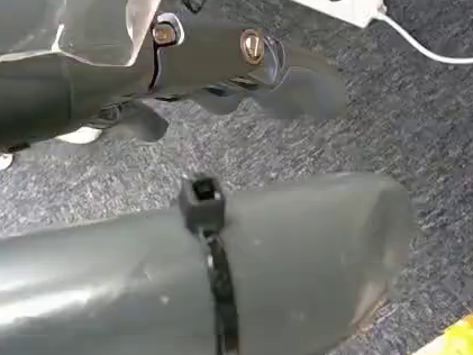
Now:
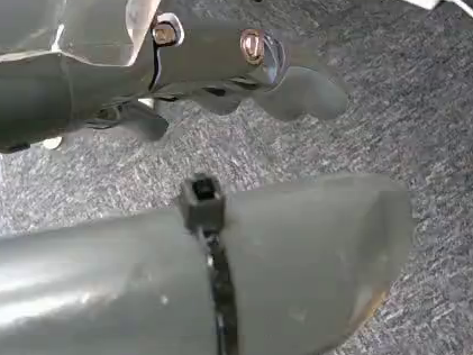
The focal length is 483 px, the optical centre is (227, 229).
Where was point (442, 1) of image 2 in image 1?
[373, 20]
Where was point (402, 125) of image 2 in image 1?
[343, 136]
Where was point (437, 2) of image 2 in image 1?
[370, 21]
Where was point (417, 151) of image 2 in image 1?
[357, 161]
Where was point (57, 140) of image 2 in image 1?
[8, 160]
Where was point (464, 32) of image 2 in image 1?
[395, 48]
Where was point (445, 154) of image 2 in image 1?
[383, 163]
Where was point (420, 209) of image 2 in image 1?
hidden
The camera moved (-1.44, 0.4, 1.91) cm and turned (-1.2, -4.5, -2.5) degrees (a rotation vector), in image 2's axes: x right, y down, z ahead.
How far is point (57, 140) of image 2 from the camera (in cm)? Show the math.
In image 1: (8, 160)
Lens distortion: small
Corrected for the turn = (8, 160) rotated by (1.2, 4.5, 2.5) degrees = (55, 144)
Parallax in y = 144 - 140 = 4 px, too small to triangulate
Estimated depth ≈ 92.3 cm
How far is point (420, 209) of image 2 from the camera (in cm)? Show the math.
In image 1: hidden, so can't triangulate
Estimated depth ≈ 62.3 cm
